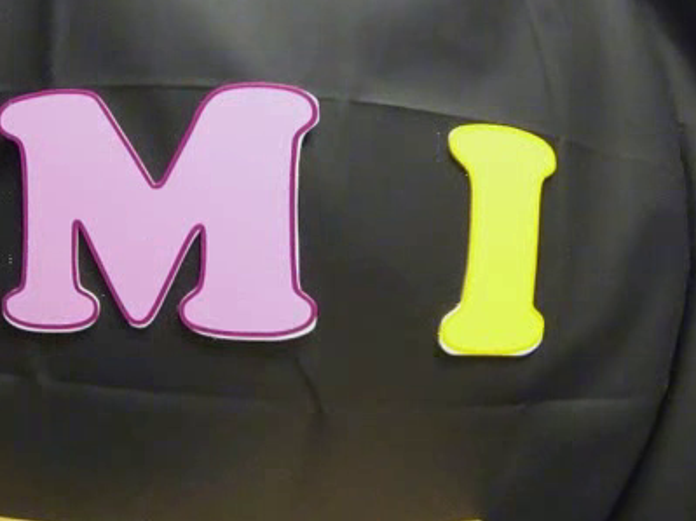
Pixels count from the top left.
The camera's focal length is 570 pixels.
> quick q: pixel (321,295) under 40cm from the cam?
no
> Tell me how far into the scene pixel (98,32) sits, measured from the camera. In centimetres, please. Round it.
55cm
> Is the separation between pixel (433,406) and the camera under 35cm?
no
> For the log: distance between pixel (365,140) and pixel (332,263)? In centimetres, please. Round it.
16cm
